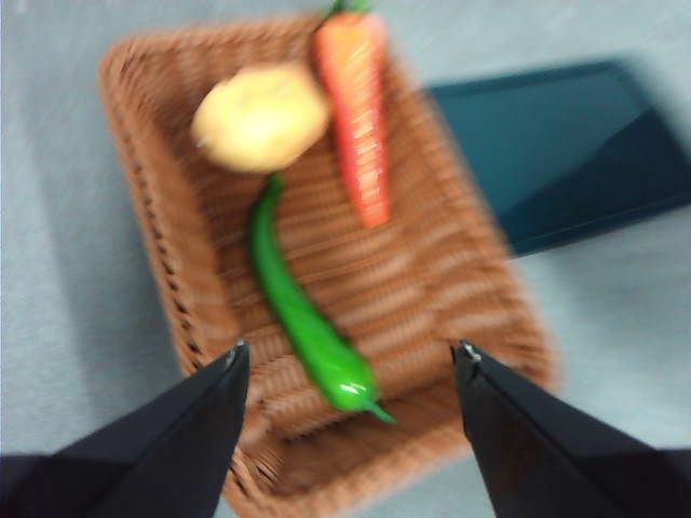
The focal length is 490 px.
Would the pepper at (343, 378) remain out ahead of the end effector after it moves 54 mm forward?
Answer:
yep
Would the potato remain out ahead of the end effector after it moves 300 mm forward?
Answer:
nope
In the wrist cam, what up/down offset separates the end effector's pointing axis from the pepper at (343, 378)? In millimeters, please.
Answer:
down by 85 mm
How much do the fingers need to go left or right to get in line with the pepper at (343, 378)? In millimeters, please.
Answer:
left by 5 mm
